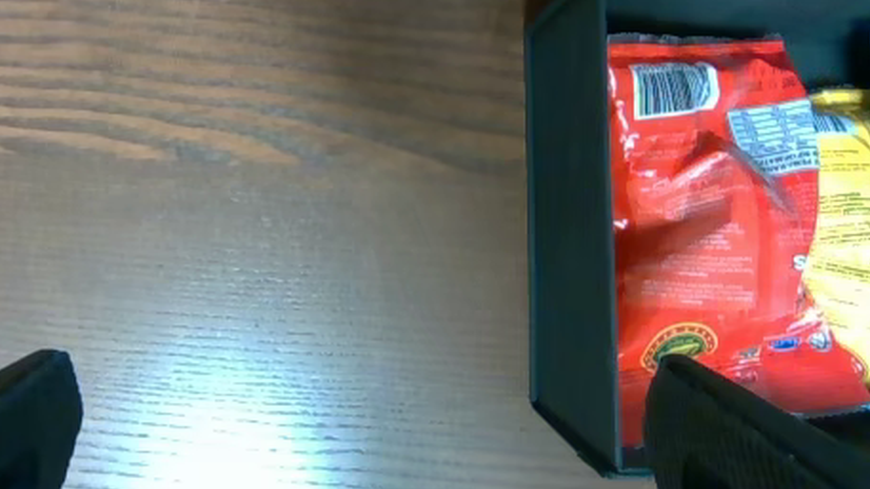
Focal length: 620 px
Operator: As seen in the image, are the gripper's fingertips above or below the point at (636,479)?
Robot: Above.
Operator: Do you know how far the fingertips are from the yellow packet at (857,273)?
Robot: Around 259 millimetres.
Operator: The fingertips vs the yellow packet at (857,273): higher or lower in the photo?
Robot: Lower.
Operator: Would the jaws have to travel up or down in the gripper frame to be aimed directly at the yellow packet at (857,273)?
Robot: Down.
